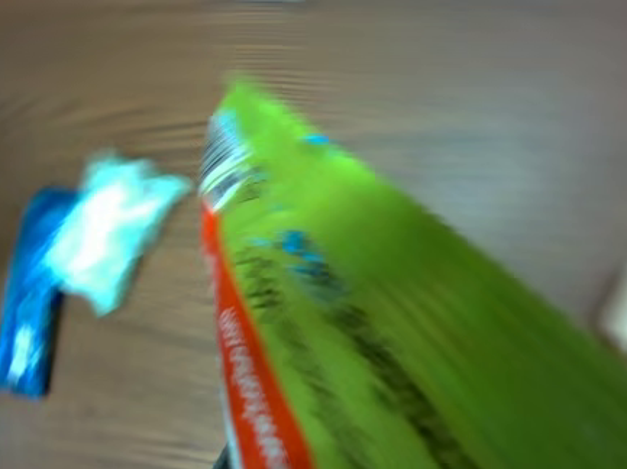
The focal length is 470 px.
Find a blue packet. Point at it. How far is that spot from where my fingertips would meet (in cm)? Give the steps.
Where the fingertips would meet: pixel (277, 430), depth ≈ 9.5 cm
Blue packet: pixel (32, 287), depth ≈ 42.7 cm
Forward = object depth - fingertip depth = 42.7 - 9.5 = 33.2 cm
Right of the fingertips ≈ -22.4 cm
Down from the fingertips ≈ -0.8 cm
Distance = √(forward² + right² + down²) = √(33.2² + (-22.4)² + (-0.8)²) = 40.1 cm
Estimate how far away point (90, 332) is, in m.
0.440
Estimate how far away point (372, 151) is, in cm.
35.5
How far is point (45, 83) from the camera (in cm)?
45.7
